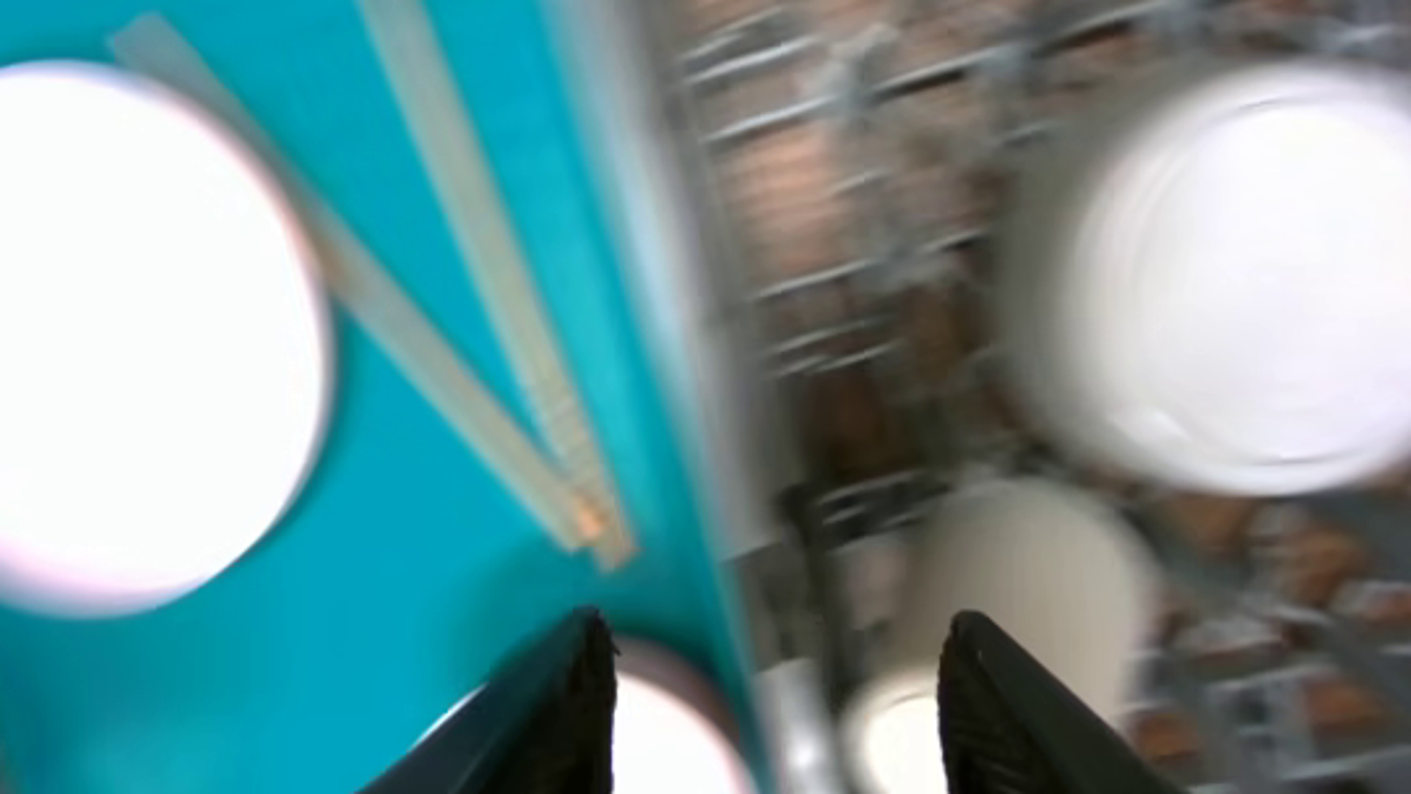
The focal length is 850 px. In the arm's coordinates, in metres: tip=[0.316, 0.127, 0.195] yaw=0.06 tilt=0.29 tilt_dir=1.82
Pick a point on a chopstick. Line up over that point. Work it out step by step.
Chopstick: pixel (152, 50)
Spot straight below the gripper: (810, 366)
Error right in the picture ≈ -0.235 m
Error up in the picture ≈ 0.108 m
Picture right, in the arm's axes = (cos(yaw), sin(yaw)) = (cos(0.06), sin(0.06)) = (0.998, 0.060)
Picture up, in the arm's axes = (-sin(yaw), cos(yaw)) = (-0.060, 0.998)
Move = error right × picture right + error up × picture up = -0.235 × (0.998, 0.060) + 0.108 × (-0.060, 0.998) = (-0.241, 0.094) m
Goal = tip + move = (0.316, 0.127) + (-0.241, 0.094) = (0.075, 0.221) m
Distance to move = √((-0.241)² + 0.094²) = 0.259 m
Lined up before the move (within 0.02 m)? 0.259 ≥ 0.02, so no
